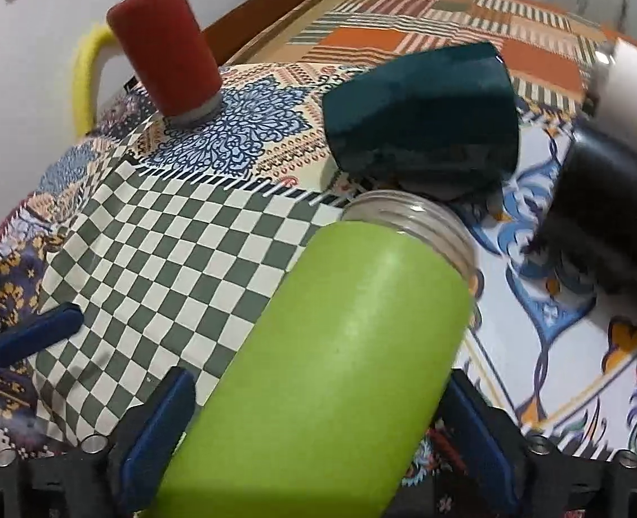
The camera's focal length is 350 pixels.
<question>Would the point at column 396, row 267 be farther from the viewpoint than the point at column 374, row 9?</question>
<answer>no</answer>
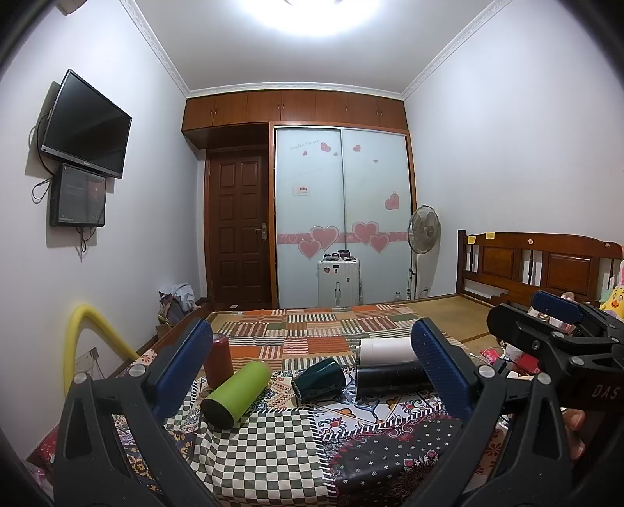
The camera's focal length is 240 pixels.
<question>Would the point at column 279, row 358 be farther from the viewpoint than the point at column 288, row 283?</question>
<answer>no</answer>
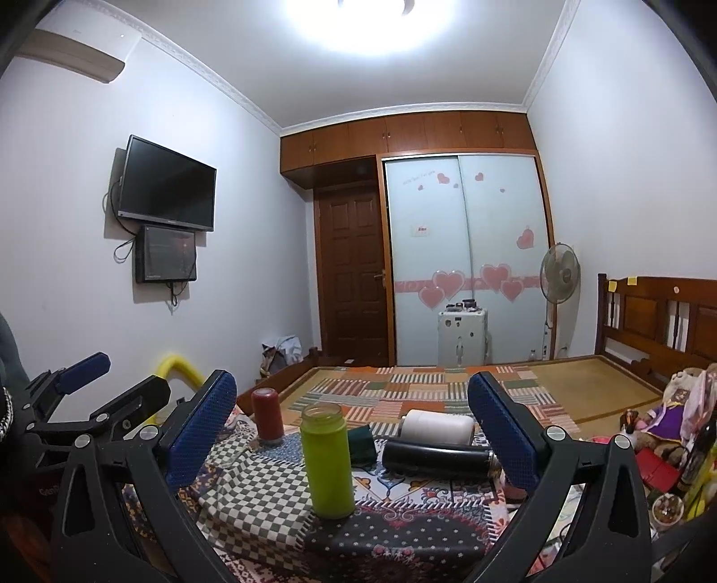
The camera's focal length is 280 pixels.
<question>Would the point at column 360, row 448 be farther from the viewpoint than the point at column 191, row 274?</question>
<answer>no</answer>
